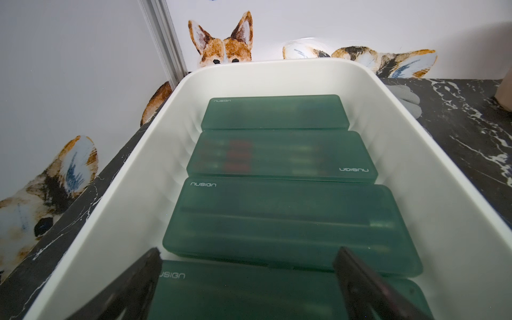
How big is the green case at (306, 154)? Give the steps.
Real size: about 19.3 cm
Edges: (193, 150), (370, 157)
Size in pixels = sqrt((370 - 193)^2 + (157 - 150)^2) = 177 px
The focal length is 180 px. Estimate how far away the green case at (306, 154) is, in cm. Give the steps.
Depth = focal length * real size / size in pixels = 180 * 19.3 / 177 = 19.6 cm
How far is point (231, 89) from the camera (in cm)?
27.7
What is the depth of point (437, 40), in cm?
32.8
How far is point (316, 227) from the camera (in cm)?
14.9
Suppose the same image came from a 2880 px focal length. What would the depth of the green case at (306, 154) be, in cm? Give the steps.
Depth = focal length * real size / size in pixels = 2880 * 19.3 / 177 = 314.0 cm
